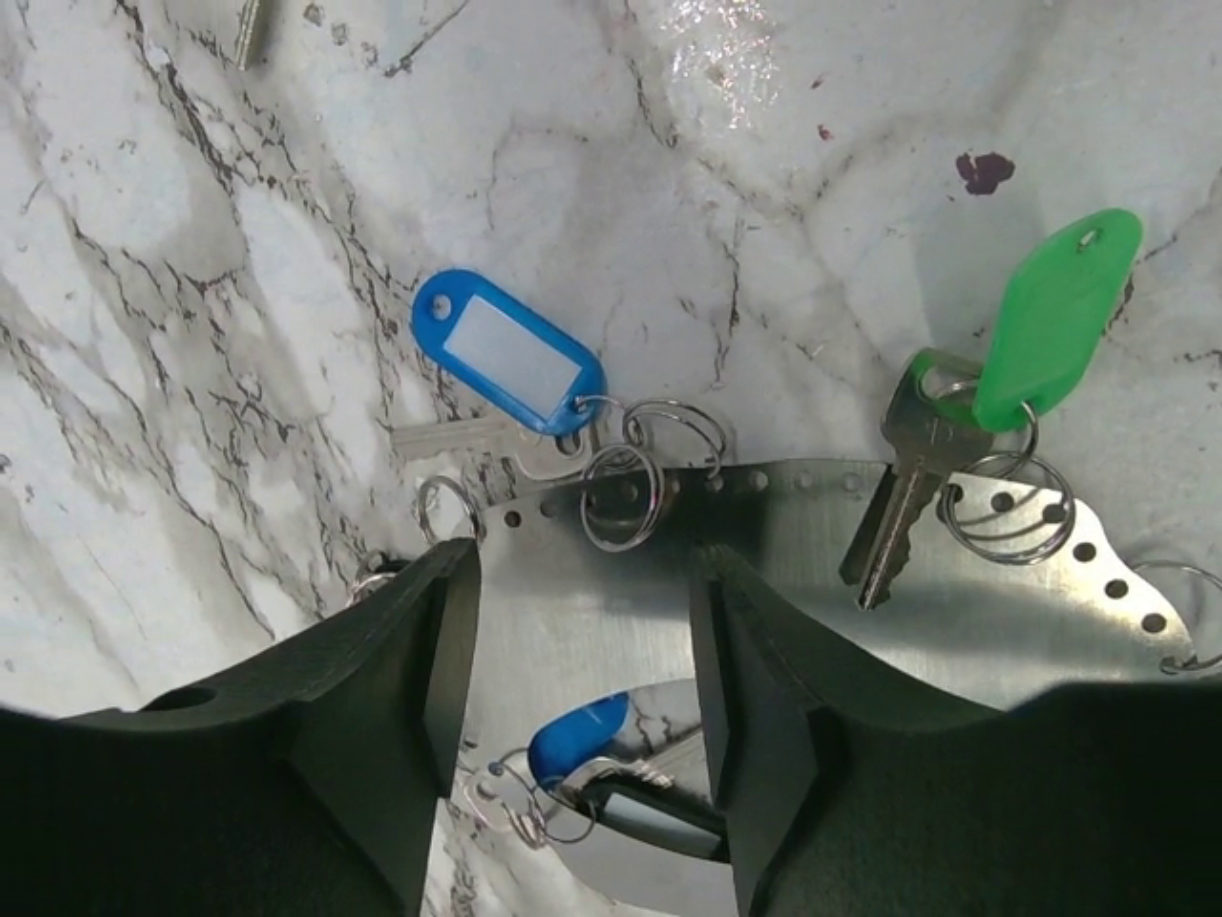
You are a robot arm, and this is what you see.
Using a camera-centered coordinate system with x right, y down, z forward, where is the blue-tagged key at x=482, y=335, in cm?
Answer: (-3.0, -3.0, 16.9)
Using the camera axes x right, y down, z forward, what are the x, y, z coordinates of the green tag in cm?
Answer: (7.1, -2.7, 11.8)
